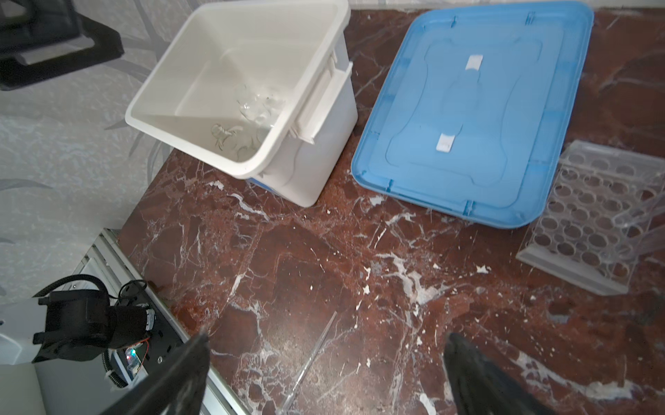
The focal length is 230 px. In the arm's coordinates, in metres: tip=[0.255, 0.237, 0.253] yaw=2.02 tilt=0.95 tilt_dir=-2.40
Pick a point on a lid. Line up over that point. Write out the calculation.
Lid: pixel (468, 108)
Spot straight below the gripper: (392, 327)
Offset right in the image ≈ 0.145 m
Offset up in the image ≈ 0.276 m
Image right, in the arm's axes = (cos(yaw), sin(yaw)) = (cos(2.02), sin(2.02)) = (-0.434, 0.901)
Image up, in the arm's axes = (-sin(yaw), cos(yaw)) = (-0.901, -0.434)
Move = offset right × image right + offset up × image up = 0.145 × (-0.434, 0.901) + 0.276 × (-0.901, -0.434) = (-0.312, 0.011) m
Target = tip + move = (0.255, 0.237) + (-0.312, 0.011) = (-0.057, 0.248) m
Length of the move = √((-0.312)² + 0.011²) = 0.312 m
Lined up before the move (within 0.02 m)? 0.312 ≥ 0.02, so no
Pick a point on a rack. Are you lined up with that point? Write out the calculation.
Rack: pixel (582, 215)
Spot straight below the gripper: (392, 327)
Offset right in the image ≈ 0.207 m
Offset up in the image ≈ 0.100 m
Image right, in the arm's axes = (cos(yaw), sin(yaw)) = (cos(2.02), sin(2.02)) = (-0.434, 0.901)
Image up, in the arm's axes = (-sin(yaw), cos(yaw)) = (-0.901, -0.434)
Move = offset right × image right + offset up × image up = 0.207 × (-0.434, 0.901) + 0.100 × (-0.901, -0.434) = (-0.180, 0.143) m
Target = tip + move = (0.255, 0.237) + (-0.180, 0.143) = (0.075, 0.380) m
Length of the move = √((-0.180)² + 0.143²) = 0.230 m
Lined up (within 0.02 m)? 0.230 ≥ 0.02, so no
